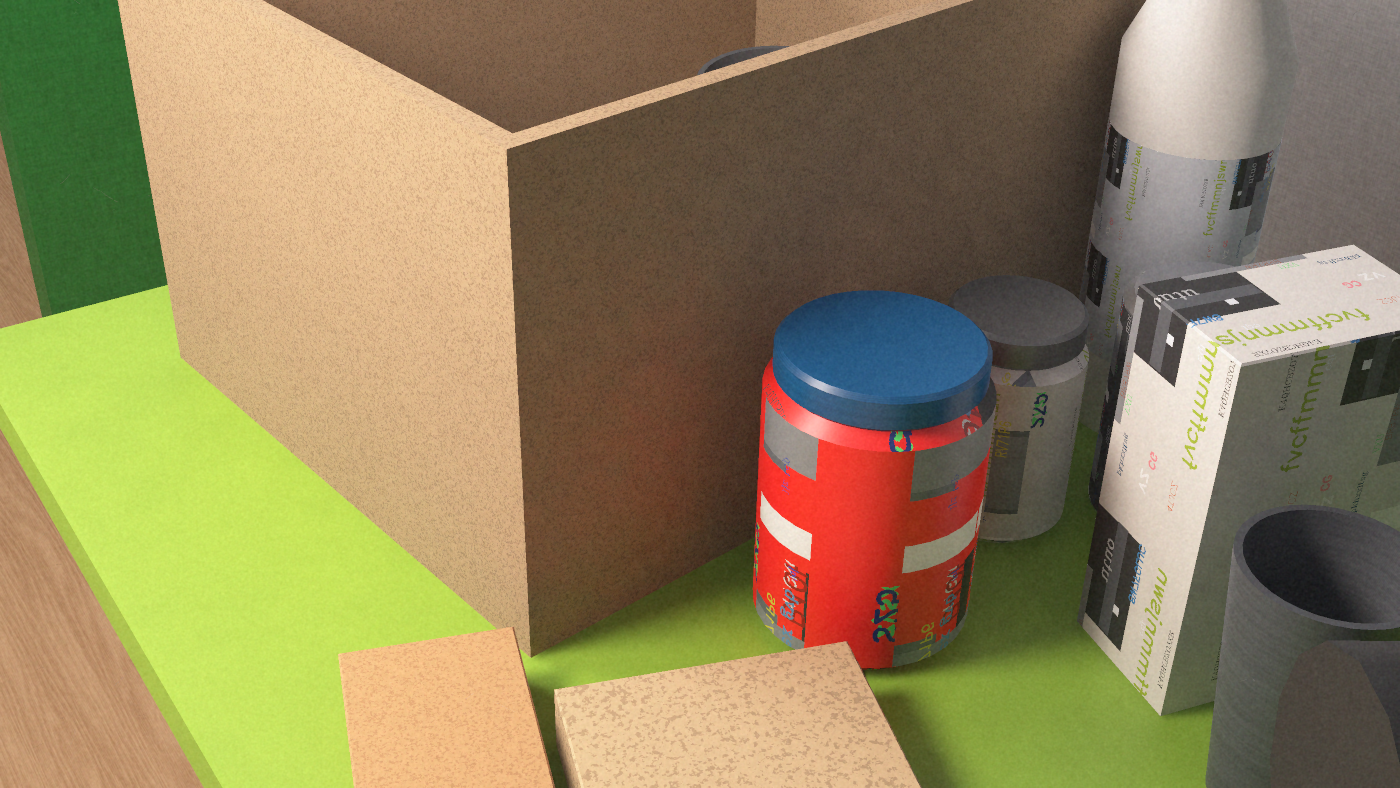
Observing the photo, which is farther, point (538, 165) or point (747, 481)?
point (747, 481)

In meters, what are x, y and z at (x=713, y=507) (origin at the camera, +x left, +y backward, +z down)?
(-0.006, -0.697, 0.048)

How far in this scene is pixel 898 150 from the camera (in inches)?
26.77

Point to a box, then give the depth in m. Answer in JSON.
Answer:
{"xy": [1235, 446], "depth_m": 0.570}

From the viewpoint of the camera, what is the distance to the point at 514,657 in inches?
24.35

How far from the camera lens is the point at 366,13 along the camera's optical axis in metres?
0.823

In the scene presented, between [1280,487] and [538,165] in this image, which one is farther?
[1280,487]

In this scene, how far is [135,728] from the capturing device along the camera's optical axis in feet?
6.385

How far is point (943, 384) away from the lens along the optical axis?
23.36 inches

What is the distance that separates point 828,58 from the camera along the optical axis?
62.7 centimetres

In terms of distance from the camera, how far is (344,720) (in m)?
0.626

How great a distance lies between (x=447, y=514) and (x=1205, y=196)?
0.355 meters

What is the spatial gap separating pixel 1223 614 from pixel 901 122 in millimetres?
231

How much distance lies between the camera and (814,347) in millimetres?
614

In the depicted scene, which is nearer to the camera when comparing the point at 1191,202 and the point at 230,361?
the point at 1191,202

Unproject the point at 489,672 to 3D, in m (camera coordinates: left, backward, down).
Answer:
(0.078, -0.611, 0.103)

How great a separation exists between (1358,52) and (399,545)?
67.6cm

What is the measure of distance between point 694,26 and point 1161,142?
349mm
